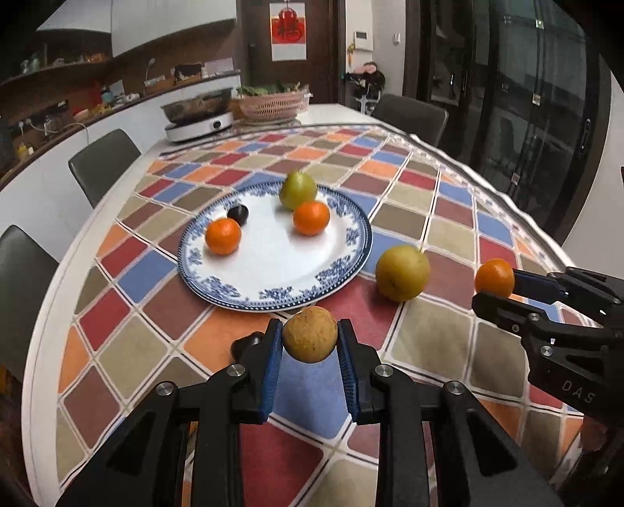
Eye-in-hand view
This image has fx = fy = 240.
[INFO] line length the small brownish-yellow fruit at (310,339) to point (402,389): 4.8 cm
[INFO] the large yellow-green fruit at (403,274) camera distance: 17.9 cm
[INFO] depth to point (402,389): 6.8 cm
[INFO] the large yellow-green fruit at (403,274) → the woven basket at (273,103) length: 68.1 cm
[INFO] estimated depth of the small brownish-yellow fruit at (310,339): 10.4 cm
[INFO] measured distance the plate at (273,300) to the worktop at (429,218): 24.0 cm
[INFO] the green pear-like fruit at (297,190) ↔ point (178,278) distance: 17.0 cm
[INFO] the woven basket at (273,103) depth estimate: 60.4 cm
